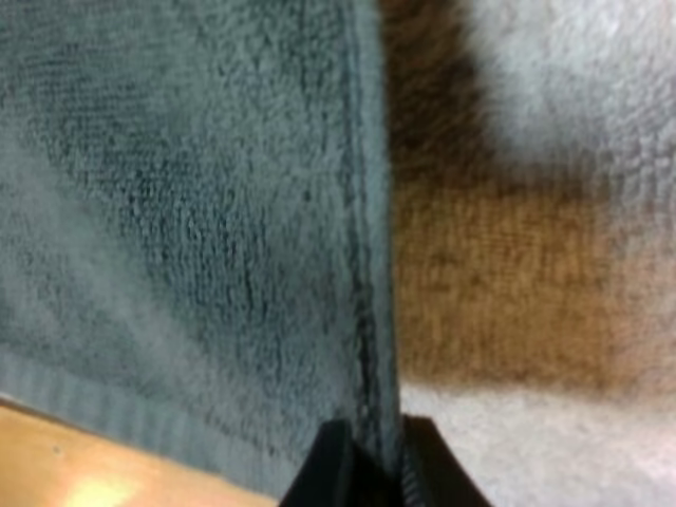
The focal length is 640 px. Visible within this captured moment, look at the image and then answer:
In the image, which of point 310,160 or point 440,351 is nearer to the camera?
point 310,160

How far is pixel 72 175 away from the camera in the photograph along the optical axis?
0.149 metres

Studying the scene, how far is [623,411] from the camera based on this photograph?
14.1cm

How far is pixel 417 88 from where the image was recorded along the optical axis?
0.119 meters

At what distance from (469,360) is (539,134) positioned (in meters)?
0.058

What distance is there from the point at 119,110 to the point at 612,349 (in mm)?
112

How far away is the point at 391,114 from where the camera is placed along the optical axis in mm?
123

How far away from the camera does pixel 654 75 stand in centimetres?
10.3

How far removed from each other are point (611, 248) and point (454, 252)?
3.0 centimetres

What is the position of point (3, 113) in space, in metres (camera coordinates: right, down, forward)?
(-0.078, -0.034, 0.148)

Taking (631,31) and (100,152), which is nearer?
(631,31)

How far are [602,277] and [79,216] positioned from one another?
118 mm

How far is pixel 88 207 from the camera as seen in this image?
6.01 inches

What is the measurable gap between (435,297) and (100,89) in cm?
8.3

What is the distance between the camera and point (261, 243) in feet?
0.436

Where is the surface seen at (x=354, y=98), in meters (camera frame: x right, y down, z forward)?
(0.001, -0.028, 0.110)

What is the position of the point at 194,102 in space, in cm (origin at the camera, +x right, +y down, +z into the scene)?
(-2.9, -3.1, 12.3)

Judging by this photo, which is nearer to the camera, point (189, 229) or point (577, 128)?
point (577, 128)

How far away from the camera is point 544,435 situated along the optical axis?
6.07 inches

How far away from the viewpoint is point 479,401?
0.157m

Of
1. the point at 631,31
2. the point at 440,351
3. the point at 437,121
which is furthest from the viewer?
the point at 440,351

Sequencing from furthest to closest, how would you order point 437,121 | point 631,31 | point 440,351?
point 440,351 → point 437,121 → point 631,31
